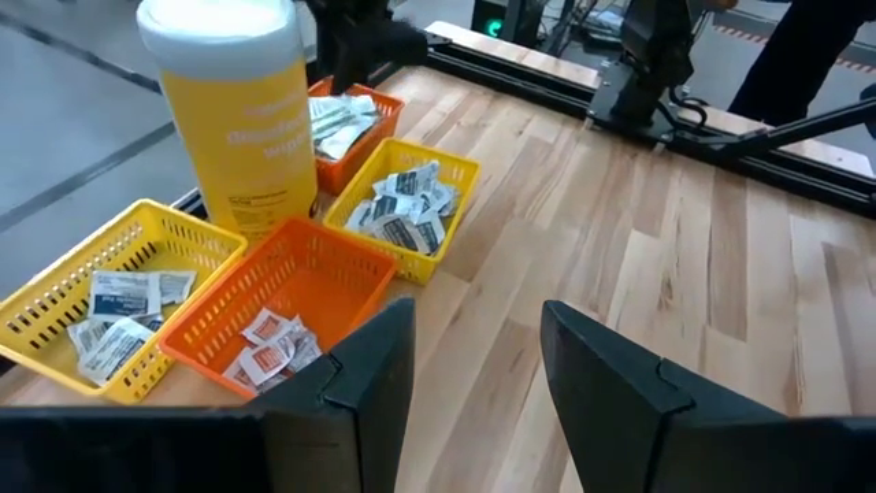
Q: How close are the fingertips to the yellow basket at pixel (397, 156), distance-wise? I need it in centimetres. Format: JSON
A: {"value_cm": 41.4}
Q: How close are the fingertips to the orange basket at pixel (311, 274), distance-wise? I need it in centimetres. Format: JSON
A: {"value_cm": 33.9}
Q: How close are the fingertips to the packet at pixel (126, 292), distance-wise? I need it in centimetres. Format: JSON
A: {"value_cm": 37.6}
